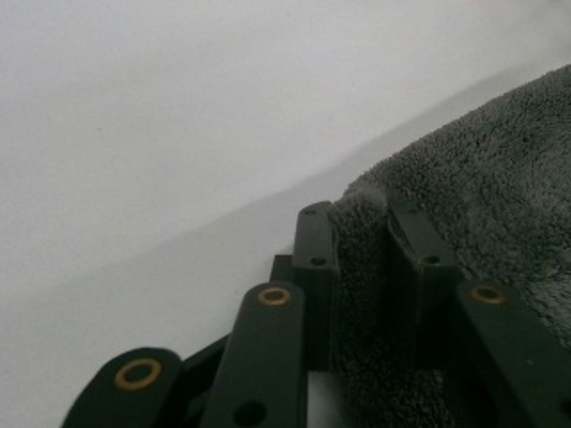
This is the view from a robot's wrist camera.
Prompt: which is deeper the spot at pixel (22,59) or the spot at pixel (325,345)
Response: spot at pixel (22,59)

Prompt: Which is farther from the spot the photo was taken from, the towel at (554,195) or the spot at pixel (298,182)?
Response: spot at pixel (298,182)

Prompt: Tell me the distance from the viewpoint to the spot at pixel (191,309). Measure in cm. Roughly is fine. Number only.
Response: 10

